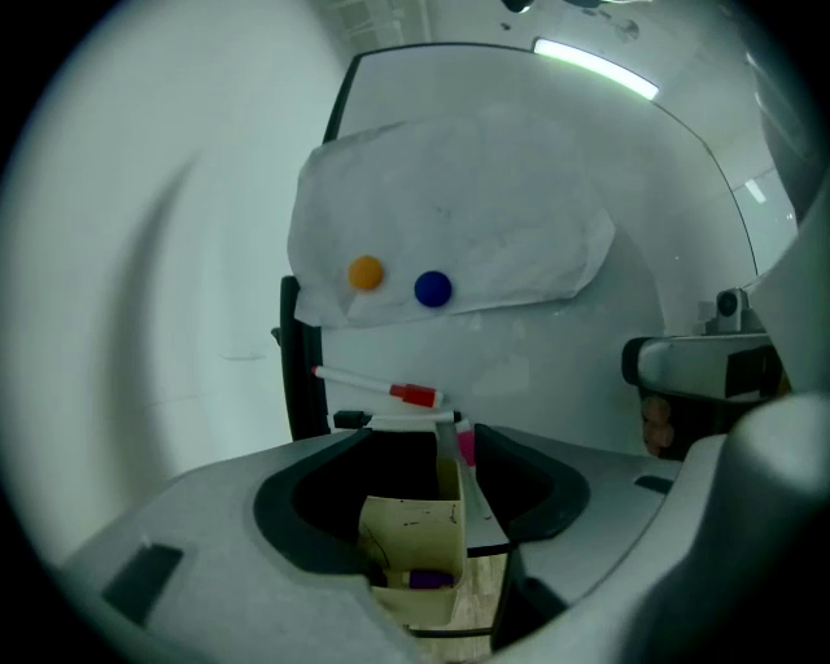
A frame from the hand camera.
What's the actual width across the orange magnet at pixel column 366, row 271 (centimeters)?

About 3.1 cm.

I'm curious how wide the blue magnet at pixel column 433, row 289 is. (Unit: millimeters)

About 30 mm.

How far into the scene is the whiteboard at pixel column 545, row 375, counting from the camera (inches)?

About 5.9 in.

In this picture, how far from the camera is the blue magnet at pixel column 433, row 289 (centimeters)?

About 15.0 cm.

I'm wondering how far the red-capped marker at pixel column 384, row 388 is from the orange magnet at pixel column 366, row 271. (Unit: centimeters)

About 10.0 cm.

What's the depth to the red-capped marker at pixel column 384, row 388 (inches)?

About 6.3 in.

